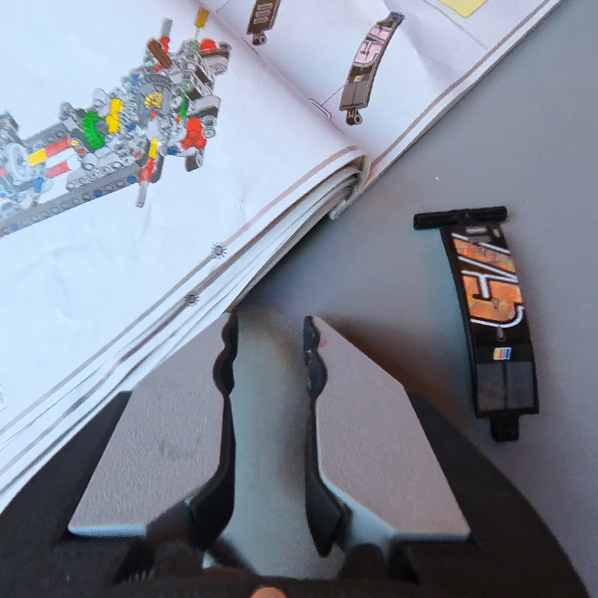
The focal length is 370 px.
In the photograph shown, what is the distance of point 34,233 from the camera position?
15.6 centimetres

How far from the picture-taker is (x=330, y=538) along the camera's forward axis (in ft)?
0.228

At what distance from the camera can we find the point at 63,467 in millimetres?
66

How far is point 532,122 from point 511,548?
0.210 metres

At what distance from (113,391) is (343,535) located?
4.37 inches

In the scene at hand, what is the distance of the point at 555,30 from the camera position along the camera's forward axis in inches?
8.98

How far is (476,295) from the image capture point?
15.9 centimetres

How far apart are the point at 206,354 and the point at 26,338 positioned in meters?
0.097

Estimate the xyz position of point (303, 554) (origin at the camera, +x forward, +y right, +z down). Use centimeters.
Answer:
(13.3, 0.2, 10.2)

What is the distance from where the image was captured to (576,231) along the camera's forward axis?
187 mm

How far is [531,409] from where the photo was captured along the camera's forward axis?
147 millimetres

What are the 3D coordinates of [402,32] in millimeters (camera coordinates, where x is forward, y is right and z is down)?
(216, 51, -131)

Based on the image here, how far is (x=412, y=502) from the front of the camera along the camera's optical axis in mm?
64

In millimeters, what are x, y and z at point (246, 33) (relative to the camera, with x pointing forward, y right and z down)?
(213, -29, -132)

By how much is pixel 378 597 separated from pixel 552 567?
31mm

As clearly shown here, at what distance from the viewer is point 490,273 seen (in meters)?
0.163

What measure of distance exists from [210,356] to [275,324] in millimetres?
64

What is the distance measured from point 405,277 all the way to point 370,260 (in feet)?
0.058
